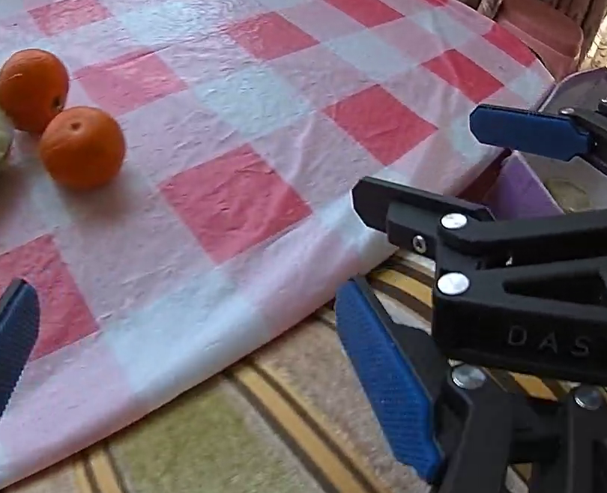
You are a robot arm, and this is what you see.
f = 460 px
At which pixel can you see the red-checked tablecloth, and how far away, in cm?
<229, 94>, 26.6 centimeters
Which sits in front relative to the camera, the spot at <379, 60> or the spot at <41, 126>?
spot at <41, 126>
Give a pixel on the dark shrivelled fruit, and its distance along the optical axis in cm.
dark shrivelled fruit not visible
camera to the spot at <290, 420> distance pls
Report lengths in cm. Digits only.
15.7
